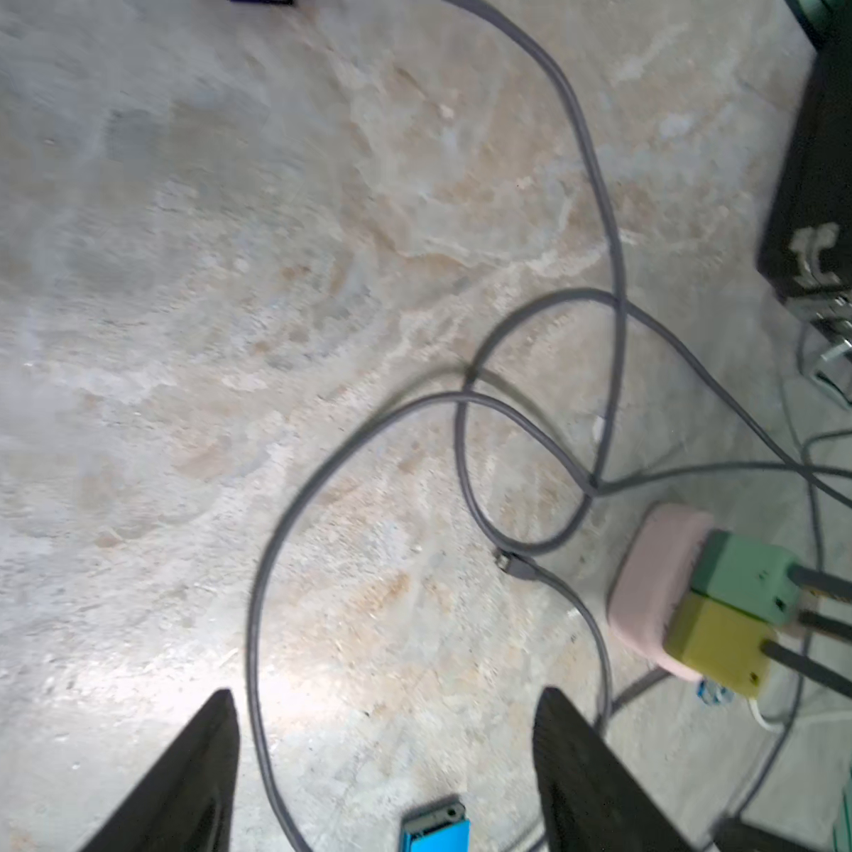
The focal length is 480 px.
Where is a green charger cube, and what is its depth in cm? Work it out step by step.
Pixel: (743, 566)
Edge pixels: (737, 609), (763, 542)
Span in the image = √((763 − 737)² + (609 − 542)²) = 72 px
Real span ≈ 4.0 cm
Depth = focal length × real span / span in the image = 480 × 4.0 / 72 = 26.7 cm
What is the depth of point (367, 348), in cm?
22.3
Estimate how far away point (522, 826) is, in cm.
31.0
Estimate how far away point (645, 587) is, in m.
0.304
